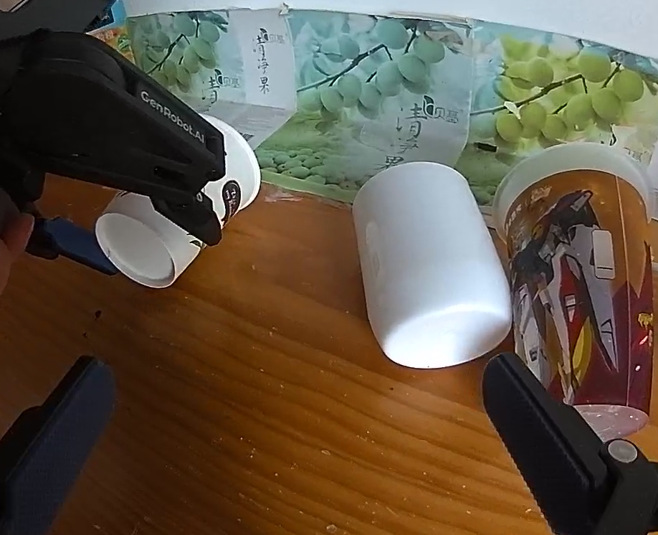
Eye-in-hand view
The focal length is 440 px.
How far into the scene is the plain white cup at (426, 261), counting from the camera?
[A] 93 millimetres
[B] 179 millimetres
[B]
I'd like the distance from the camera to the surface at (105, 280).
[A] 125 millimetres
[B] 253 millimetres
[B]
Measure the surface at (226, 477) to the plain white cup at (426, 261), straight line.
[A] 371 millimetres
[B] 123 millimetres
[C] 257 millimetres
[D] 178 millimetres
[B]
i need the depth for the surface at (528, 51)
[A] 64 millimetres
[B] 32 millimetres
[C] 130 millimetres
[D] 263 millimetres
[D]
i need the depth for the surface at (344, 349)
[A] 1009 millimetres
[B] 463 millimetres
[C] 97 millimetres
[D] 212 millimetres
[D]
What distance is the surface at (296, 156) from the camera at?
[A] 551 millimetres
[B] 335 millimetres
[B]
